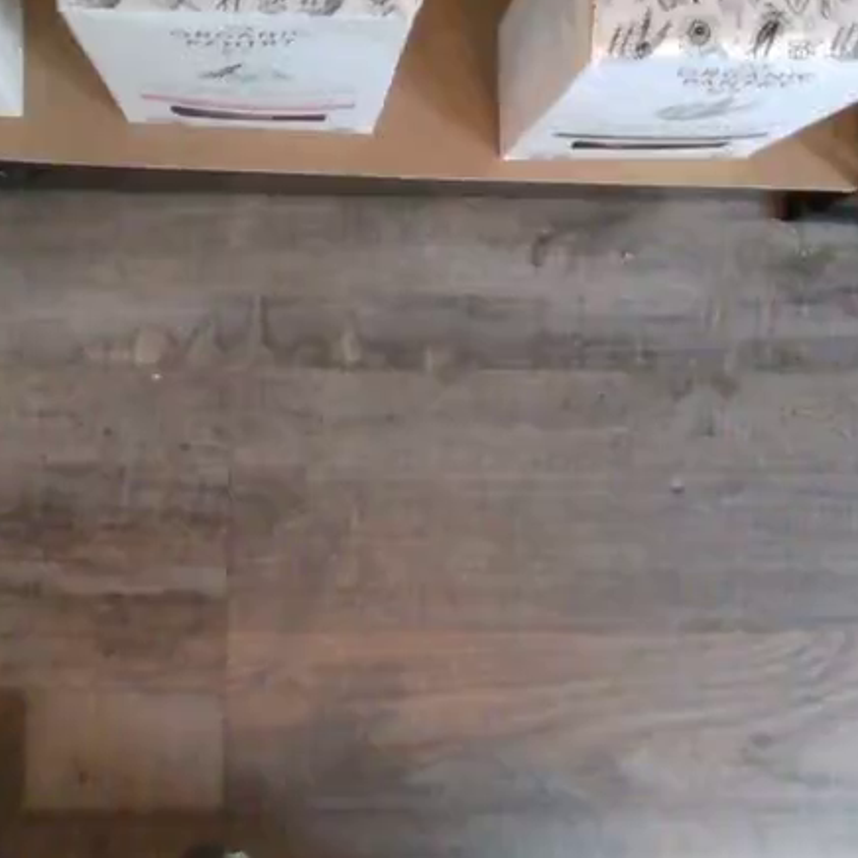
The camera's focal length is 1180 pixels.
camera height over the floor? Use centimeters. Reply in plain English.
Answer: It's 64.9 cm up.
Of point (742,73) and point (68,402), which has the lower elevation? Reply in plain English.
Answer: It's point (68,402).
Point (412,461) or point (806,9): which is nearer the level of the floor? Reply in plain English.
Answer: Point (412,461) is lower.
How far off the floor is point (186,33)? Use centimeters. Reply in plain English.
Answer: Its height is 23.3 cm.
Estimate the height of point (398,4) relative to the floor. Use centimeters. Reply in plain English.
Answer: It's 25.4 cm up.
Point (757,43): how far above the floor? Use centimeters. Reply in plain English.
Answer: It's 25.8 cm up.
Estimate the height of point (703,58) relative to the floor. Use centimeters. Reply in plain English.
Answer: Its height is 25.4 cm.
